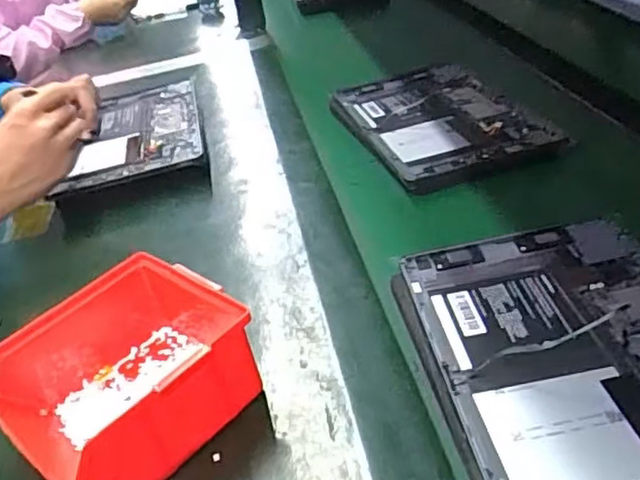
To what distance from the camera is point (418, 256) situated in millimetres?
479

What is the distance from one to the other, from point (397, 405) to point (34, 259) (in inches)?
15.26

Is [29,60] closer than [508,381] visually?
No

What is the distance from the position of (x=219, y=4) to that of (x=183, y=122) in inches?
24.35

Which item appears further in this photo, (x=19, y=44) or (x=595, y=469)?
(x=19, y=44)

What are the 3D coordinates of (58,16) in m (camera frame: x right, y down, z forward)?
(-0.484, -0.413, 1.156)

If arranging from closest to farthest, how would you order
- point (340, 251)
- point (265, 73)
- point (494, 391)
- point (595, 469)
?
point (595, 469) < point (494, 391) < point (340, 251) < point (265, 73)

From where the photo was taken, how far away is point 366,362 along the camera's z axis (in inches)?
16.00

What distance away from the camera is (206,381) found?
0.351m

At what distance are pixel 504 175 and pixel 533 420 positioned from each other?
0.961 feet

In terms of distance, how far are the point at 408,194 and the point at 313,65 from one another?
0.546 metres

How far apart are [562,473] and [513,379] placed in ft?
0.212

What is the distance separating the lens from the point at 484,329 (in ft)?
1.345

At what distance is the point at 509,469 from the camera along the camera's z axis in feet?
1.057

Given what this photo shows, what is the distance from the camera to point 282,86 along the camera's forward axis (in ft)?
2.767

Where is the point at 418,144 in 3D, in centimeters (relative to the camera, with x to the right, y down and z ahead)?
(10.1, -9.8, 64.1)

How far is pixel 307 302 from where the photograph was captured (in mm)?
468

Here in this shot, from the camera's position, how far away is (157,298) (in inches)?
18.19

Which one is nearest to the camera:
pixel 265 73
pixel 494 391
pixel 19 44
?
pixel 494 391

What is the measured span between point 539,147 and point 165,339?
383 millimetres

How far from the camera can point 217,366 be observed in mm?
356

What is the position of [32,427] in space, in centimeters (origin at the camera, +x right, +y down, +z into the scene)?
(-18.0, 11.7, 39.0)

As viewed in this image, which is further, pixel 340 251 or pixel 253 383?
pixel 340 251
